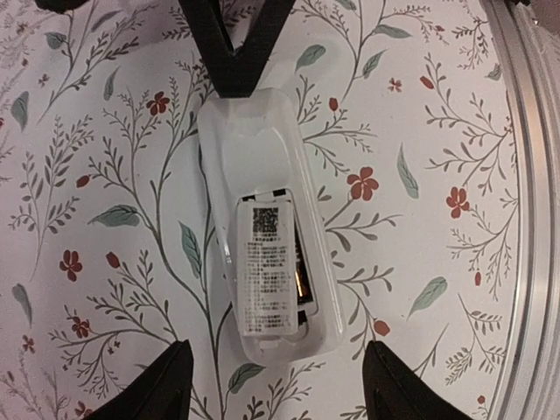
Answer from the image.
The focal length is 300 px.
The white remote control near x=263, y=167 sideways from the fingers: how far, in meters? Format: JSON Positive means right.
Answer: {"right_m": -0.007}
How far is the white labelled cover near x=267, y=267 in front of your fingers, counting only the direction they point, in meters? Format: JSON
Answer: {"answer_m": 0.035}
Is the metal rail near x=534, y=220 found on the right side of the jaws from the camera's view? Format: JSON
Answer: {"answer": true}
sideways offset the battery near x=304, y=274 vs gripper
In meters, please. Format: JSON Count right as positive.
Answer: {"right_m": 0.011}
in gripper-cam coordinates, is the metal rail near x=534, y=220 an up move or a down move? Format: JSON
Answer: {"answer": "up"}
